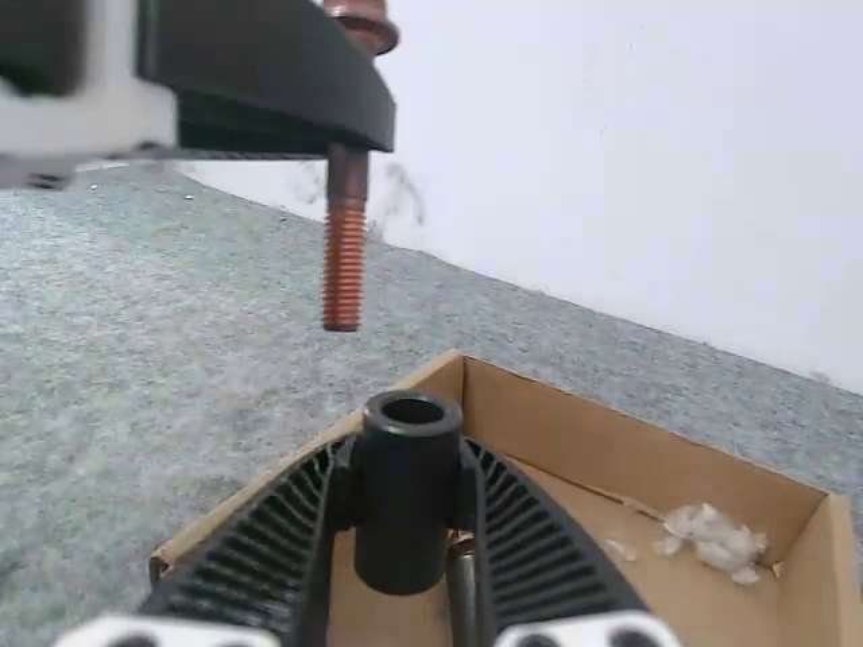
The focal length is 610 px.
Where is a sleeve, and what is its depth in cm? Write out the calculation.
Location: (405, 487)
Opposite edges: (404, 595), (411, 390)
Size in the image = sqrt((411 - 404)**2 + (595 - 390)**2) = 205 px
Real size ~ 4.0 cm
Distance from the camera = focal length * real size / size in the image = 610 * 4.0 / 205 = 11.9 cm
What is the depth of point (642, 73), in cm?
35.7
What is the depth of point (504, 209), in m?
0.427
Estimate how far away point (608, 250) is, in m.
0.400
